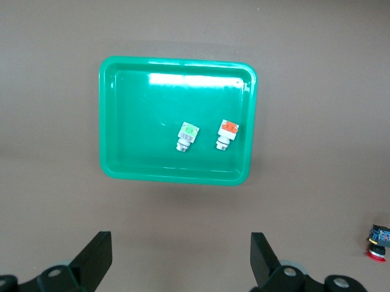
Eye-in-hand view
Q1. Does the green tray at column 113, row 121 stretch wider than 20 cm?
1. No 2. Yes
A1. 2. Yes

